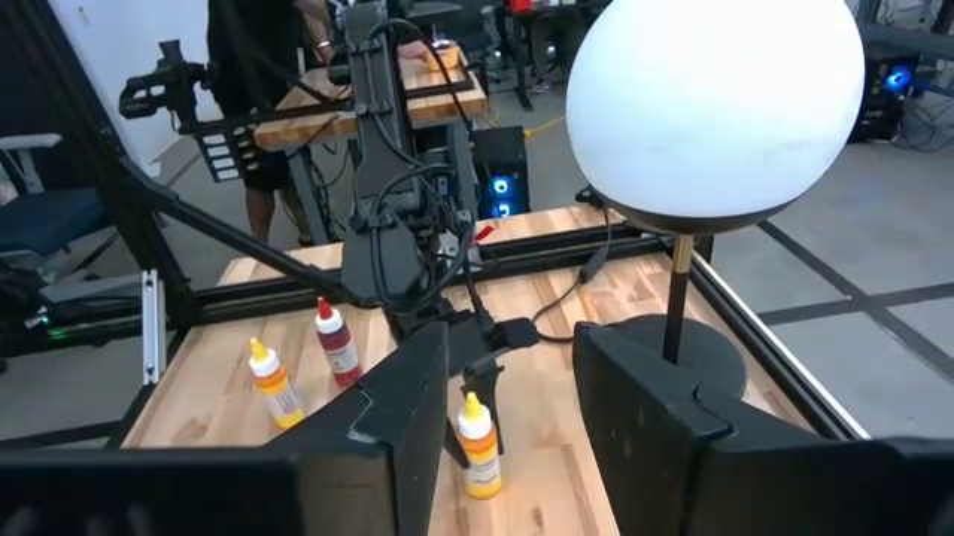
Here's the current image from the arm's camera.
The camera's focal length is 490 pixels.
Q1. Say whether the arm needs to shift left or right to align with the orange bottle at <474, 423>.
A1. Left.

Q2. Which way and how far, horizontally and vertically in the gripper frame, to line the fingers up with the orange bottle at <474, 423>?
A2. 0.011 meters left, then 0.204 meters down.

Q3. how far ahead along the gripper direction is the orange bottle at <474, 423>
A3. ~0.228 meters.

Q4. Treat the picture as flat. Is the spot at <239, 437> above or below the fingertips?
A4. Below.

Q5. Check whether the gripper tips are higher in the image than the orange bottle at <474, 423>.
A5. Yes.

